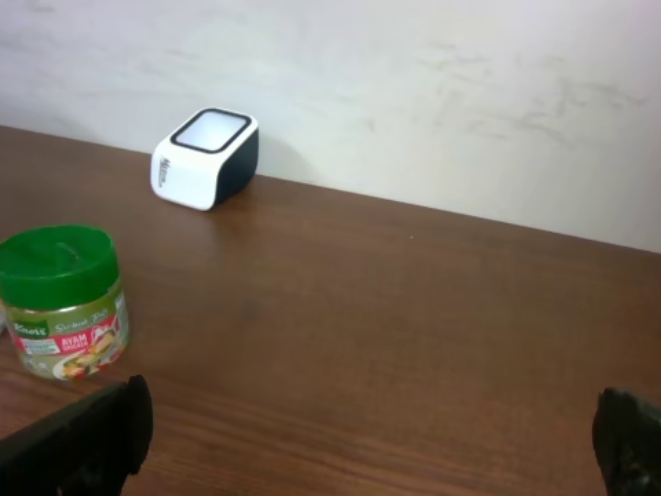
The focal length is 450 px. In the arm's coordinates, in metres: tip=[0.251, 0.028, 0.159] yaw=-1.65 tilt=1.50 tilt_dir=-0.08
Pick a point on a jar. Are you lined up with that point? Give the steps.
Jar: at (54, 262)
Where the gripper would land if lowered straight down: below the picture
Gap right in the picture ≈ -0.177 m
Gap up in the picture ≈ 0.161 m
Picture right, in the arm's axes = (cos(yaw), sin(yaw)) = (cos(-1.65), sin(-1.65)) = (-0.079, -0.997)
Picture up, in the arm's axes = (-sin(yaw), cos(yaw)) = (0.997, -0.079)
Move = gap right * picture right + gap up * picture up = -0.177 * (-0.079, -0.997) + 0.161 * (0.997, -0.079) = (0.174, 0.164) m
Goal = tip + move = (0.251, 0.028) + (0.174, 0.164) = (0.425, 0.192) m
Distance to move = sqrt(0.174^2 + 0.164^2) = 0.239 m
Lined up (within 0.02 m)? 0.239 >= 0.02, so no
